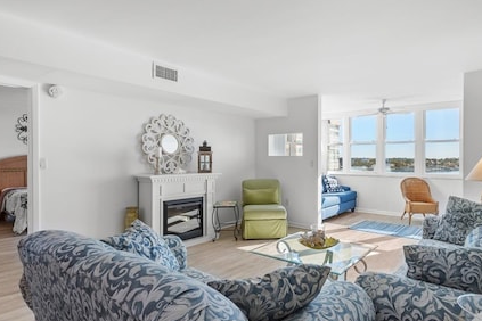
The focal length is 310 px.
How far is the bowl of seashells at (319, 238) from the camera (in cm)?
285.2
